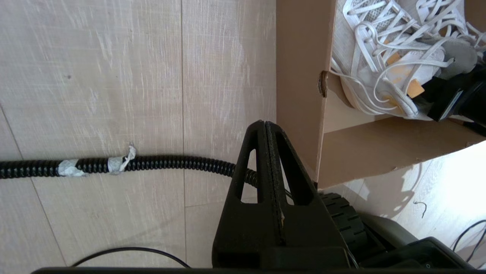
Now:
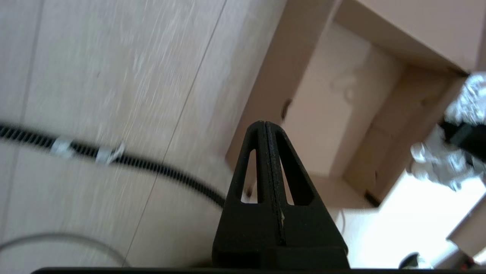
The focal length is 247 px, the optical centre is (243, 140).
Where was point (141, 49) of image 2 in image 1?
[102, 29]
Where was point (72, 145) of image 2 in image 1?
[78, 165]
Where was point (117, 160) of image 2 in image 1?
[132, 166]
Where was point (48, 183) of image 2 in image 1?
[78, 206]
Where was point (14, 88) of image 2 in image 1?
out of view
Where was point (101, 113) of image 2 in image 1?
[94, 121]
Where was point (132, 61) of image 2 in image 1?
[99, 48]
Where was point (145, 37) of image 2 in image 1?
[99, 11]
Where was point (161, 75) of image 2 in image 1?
[140, 54]
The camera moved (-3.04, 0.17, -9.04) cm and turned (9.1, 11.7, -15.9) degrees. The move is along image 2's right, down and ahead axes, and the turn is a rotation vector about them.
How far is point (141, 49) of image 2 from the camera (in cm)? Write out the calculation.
Same point in image 1: (102, 29)
Lens distortion: small
Corrected for the turn = (102, 29) rotated by (-9.1, -11.7, 15.9) degrees = (75, 19)
Parallax in x = 75 - 141 = -66 px
Pixels from centre = 75 - 243 = -168 px
Depth = (focal length * move right - pixels from centre * move ahead) / parallax = (247 * (-3.04) - (-168) * (-9.04)) / (-66) = (-750.88 - 1518.72) / (-66) = -2269.6 / (-66) = 34.4 cm
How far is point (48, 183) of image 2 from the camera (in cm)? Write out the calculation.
Same point in image 1: (78, 206)
Lens distortion: small
Corrected for the turn = (78, 206) rotated by (-9.1, -11.7, 15.9) degrees = (-41, 198)
Parallax in x = -41 - 48 = -89 px
Pixels from centre = -41 - 243 = -284 px
Depth = (focal length * move right - pixels from centre * move ahead) / parallax = (247 * (-3.04) - (-284) * (-9.04)) / (-89) = (-750.88 - 2567.36) / (-89) = -3318.24 / (-89) = 37.3 cm
